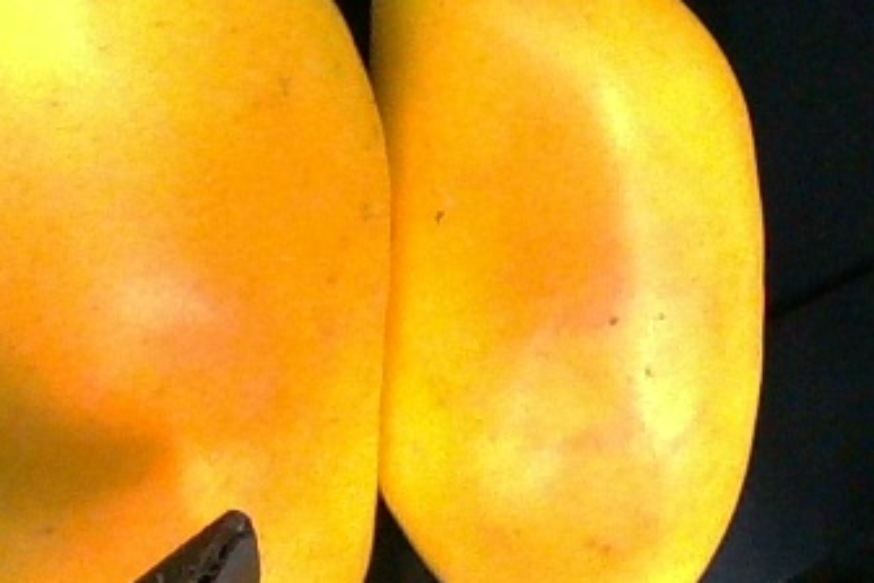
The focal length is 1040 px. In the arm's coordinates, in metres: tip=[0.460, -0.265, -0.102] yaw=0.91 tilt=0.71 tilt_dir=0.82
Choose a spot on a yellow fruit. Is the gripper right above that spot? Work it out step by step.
Yellow fruit: pixel (68, 121)
Spot straight below the gripper: (405, 326)
Error right in the image ~ -0.032 m
Error up in the image ~ 0.037 m
Image right, in the arm's axes = (cos(yaw), sin(yaw)) = (cos(0.91), sin(0.91)) = (0.614, 0.790)
Image up, in the arm's axes = (-sin(yaw), cos(yaw)) = (-0.790, 0.614)
Move = error right * image right + error up * image up = -0.032 * (0.614, 0.790) + 0.037 * (-0.790, 0.614) = (-0.049, -0.003) m
Target = tip + move = (0.460, -0.265) + (-0.049, -0.003) = (0.411, -0.268) m
Length of the move = sqrt((-0.049)**2 + (-0.003)**2) = 0.049 m
Lined up (within 0.02 m)? 0.049 >= 0.02, so no
